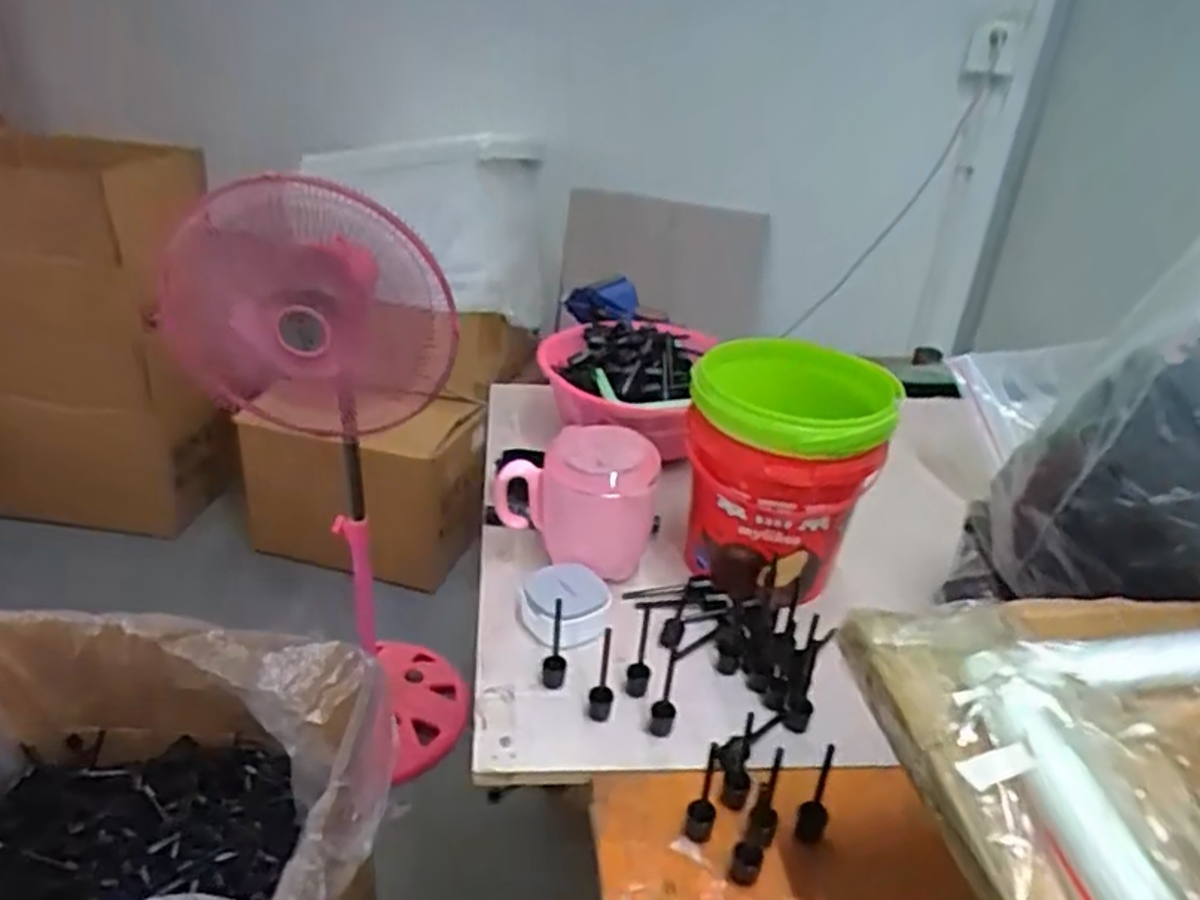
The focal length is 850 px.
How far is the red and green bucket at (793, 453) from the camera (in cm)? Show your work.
Opposite edges: (783, 338), (783, 603)
Physical size ~ 18.5 cm
Size in pixels = 603 - 338 = 265 px
Depth = focal length * physical size / size in pixels = 850 * 18.5 / 265 = 59.3 cm
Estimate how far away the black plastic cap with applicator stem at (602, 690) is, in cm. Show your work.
Opposite edges: (611, 628), (593, 720)
Physical size ~ 5.4 cm
Size in pixels = sqrt((611 - 593)**2 + (720 - 628)**2) = 94 px
Depth = focal length * physical size / size in pixels = 850 * 5.4 / 94 = 48.8 cm
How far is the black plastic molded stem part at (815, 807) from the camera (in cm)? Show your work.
Opposite edges: (828, 745), (813, 845)
Physical size ~ 5.1 cm
Size in pixels = sqrt((828 - 813)**2 + (845 - 745)**2) = 101 px
Depth = focal length * physical size / size in pixels = 850 * 5.1 / 101 = 42.9 cm
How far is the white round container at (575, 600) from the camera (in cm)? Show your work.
Opposite edges: (517, 602), (612, 602)
Physical size ~ 6.2 cm
Size in pixels = 612 - 517 = 95 px
Depth = focal length * physical size / size in pixels = 850 * 6.2 / 95 = 55.5 cm
